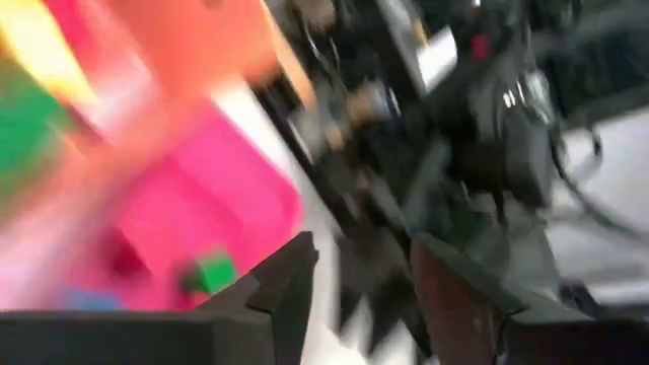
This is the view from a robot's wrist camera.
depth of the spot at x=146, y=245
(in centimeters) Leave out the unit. 23.3
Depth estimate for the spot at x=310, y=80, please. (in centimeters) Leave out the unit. 54.9
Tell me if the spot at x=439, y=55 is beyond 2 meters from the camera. No
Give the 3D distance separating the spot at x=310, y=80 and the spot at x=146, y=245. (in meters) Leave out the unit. 0.398
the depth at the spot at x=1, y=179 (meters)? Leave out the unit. 0.170
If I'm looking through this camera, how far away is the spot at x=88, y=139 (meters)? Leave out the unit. 0.220
